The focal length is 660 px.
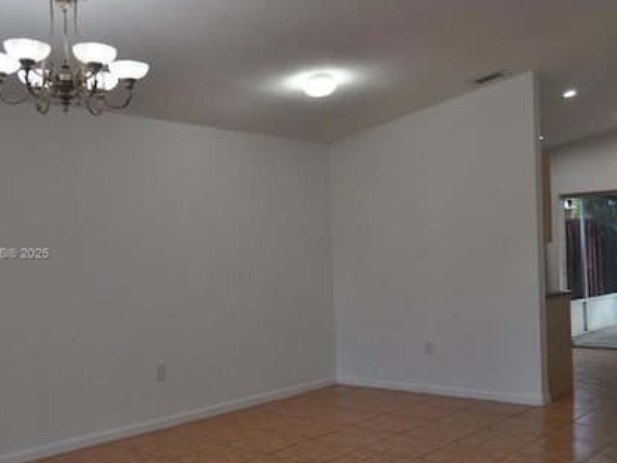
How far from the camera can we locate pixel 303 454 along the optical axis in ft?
14.1

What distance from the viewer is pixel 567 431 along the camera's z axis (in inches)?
178

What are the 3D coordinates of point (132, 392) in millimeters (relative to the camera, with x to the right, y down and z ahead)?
(-1333, 1224, 5000)

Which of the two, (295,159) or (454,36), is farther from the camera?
(295,159)

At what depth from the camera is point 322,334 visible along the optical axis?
6650 mm

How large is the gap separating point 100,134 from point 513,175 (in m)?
3.30

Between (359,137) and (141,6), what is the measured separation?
11.5 ft

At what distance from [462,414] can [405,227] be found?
186 cm

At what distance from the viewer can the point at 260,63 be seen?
4.39 metres

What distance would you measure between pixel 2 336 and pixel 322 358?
3217 mm

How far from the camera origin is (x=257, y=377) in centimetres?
593

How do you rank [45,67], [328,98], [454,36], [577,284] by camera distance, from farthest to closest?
[577,284]
[328,98]
[454,36]
[45,67]

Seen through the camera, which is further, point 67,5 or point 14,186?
point 14,186

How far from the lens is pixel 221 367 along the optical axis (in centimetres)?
564

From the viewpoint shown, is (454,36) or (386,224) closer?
(454,36)

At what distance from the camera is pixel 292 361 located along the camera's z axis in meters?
6.29

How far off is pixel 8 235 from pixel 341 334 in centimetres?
348

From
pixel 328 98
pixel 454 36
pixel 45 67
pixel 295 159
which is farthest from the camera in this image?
pixel 295 159

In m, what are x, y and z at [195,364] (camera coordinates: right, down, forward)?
(-0.94, 1.10, 5.45)

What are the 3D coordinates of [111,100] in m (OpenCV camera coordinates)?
(-1.39, -0.93, 4.75)

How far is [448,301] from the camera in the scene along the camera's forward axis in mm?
5862

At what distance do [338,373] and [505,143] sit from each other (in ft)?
9.49

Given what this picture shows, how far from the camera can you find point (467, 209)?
5730 millimetres
